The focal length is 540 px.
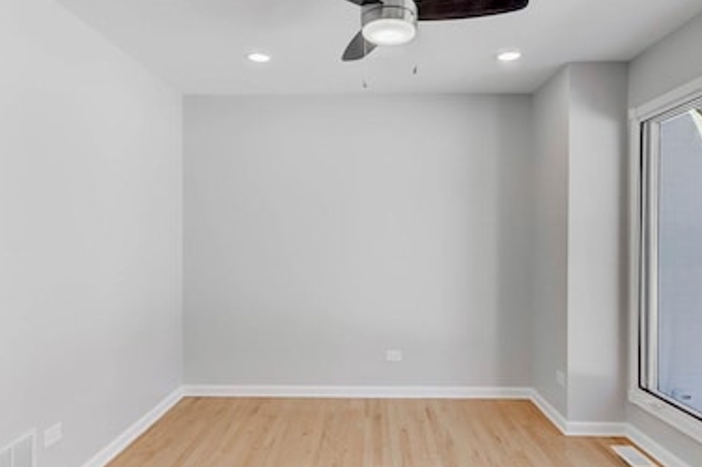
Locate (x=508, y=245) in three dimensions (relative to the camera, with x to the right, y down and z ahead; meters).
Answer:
(1.37, 0.11, 4.69)

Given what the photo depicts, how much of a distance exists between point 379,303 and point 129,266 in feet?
6.78

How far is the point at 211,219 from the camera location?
480 centimetres

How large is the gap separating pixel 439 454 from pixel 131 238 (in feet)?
8.30

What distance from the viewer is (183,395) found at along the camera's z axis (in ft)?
15.6

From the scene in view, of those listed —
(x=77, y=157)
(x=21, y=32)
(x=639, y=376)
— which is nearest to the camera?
(x=21, y=32)

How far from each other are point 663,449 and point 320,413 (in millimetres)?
2392

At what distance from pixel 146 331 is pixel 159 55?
6.46ft

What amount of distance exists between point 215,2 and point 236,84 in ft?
5.29

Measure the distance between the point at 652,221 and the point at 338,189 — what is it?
2442 millimetres

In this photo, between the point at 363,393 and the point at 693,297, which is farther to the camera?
the point at 363,393

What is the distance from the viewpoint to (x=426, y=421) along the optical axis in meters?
4.13

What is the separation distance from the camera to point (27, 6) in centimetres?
261

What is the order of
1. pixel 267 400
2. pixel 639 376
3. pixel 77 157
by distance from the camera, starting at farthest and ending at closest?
1. pixel 267 400
2. pixel 639 376
3. pixel 77 157

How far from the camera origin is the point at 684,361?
10.7 ft

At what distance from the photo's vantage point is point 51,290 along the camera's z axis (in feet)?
9.22

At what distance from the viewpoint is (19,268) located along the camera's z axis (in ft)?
8.38

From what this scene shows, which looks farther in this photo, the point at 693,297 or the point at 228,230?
the point at 228,230

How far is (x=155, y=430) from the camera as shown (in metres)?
3.95

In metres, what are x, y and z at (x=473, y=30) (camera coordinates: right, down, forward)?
(0.73, -1.20, 3.22)

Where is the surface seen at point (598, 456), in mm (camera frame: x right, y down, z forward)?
(1576, 1421, 3426)

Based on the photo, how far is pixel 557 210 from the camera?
403 centimetres
